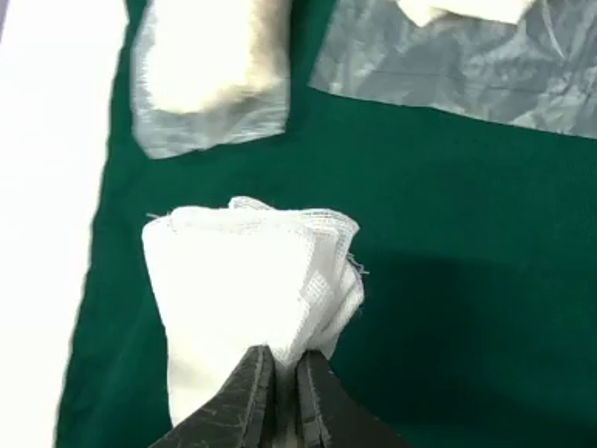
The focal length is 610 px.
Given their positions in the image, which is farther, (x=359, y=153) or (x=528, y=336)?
(x=359, y=153)

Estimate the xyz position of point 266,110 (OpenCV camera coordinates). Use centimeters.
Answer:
(-1.3, -4.5, 24.8)

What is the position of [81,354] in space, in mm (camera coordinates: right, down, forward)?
(-114, 69, 312)

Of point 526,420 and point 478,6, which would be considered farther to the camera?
point 478,6

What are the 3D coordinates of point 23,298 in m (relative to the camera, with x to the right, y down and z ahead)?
(-0.175, 0.048, 0.382)

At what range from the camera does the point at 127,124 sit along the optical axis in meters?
0.32

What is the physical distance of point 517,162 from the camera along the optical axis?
0.19m

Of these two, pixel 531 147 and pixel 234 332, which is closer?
pixel 234 332

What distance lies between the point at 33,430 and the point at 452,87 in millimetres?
297

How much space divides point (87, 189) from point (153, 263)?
0.21 meters

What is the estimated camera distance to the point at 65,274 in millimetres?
352

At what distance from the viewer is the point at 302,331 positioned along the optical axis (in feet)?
0.44

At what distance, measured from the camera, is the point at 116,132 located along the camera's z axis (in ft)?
1.08

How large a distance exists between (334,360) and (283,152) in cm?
8.7

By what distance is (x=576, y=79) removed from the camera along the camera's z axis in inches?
7.17

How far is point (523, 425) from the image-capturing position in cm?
16.9

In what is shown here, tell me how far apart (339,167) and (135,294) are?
0.414ft

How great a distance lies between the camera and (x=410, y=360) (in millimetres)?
196

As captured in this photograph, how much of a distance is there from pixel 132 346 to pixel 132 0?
18.2 centimetres

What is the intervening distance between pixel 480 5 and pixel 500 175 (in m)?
0.06

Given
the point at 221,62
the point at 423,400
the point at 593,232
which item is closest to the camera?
the point at 593,232

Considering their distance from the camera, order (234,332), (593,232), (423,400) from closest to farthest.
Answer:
(234,332)
(593,232)
(423,400)

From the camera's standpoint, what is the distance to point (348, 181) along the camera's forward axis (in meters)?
0.23
